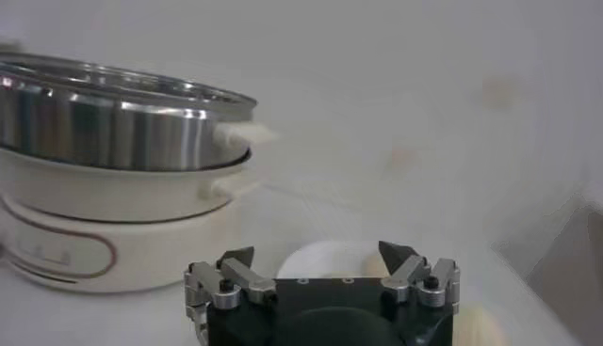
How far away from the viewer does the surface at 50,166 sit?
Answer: I'd estimate 25.7 cm.
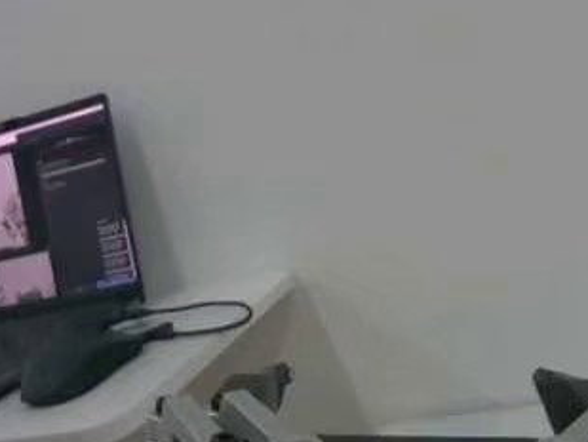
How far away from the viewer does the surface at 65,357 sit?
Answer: I'd estimate 54.2 cm.
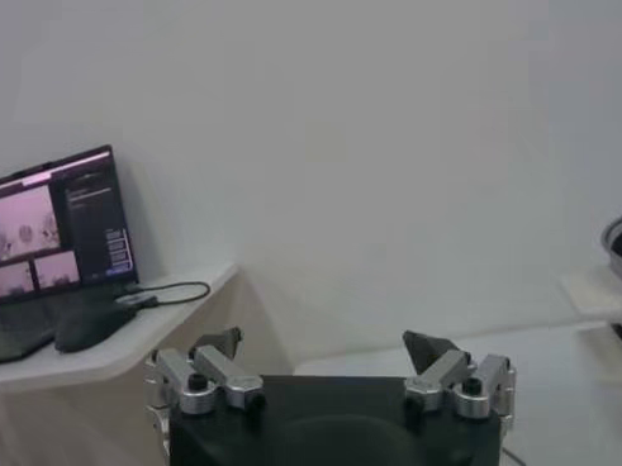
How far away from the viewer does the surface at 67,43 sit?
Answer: I'd estimate 72.4 cm.
